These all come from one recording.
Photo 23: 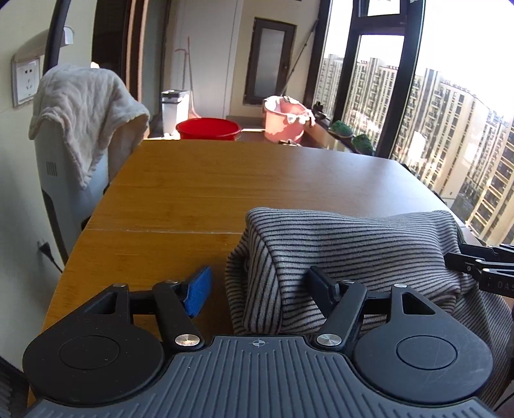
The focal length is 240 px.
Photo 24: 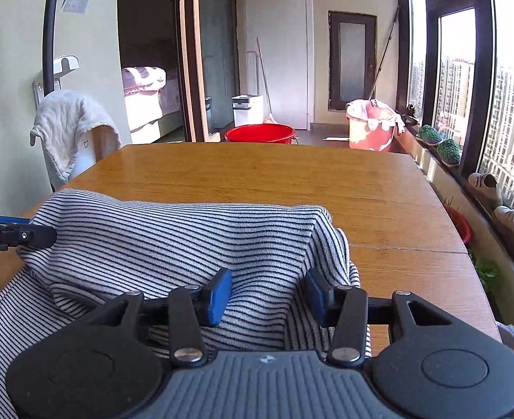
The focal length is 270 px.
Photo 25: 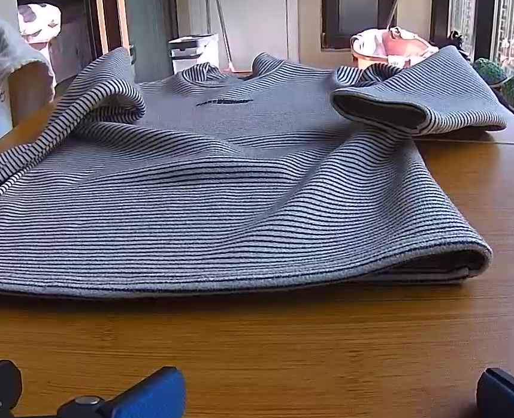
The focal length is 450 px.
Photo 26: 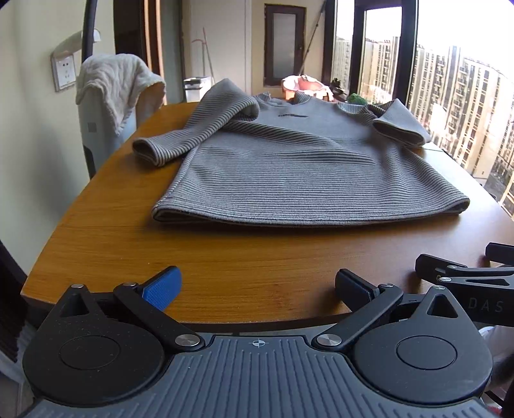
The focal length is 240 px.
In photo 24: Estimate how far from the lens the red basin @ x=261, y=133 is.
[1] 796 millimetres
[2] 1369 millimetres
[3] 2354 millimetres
2
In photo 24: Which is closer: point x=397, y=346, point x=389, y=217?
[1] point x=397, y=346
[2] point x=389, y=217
1
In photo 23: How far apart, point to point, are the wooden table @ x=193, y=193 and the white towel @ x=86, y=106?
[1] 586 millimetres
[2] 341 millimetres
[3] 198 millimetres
3
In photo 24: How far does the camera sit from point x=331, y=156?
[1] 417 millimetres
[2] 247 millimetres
1
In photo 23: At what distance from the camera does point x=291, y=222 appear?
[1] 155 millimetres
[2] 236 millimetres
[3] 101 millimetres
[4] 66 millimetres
1
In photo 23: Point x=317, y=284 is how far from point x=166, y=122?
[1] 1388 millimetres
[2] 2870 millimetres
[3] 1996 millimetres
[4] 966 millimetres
3
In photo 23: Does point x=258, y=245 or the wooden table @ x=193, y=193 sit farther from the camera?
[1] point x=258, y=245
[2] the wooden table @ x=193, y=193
2
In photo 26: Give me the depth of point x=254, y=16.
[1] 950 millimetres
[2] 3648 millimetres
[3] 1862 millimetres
3
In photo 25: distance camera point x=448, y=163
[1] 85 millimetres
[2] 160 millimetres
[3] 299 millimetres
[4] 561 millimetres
3
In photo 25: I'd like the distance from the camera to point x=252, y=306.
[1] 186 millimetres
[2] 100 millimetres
1
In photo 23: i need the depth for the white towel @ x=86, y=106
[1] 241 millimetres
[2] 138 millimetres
1
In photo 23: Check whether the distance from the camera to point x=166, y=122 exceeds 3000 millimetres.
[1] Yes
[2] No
2
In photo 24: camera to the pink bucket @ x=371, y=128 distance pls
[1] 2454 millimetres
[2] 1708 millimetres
2
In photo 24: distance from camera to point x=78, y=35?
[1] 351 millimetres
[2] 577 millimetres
2
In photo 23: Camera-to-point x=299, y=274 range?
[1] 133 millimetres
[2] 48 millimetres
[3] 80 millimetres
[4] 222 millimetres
1
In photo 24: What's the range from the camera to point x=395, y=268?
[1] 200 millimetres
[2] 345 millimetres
1
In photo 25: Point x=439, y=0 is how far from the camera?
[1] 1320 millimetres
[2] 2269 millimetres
2
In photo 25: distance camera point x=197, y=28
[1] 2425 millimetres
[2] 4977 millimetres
1
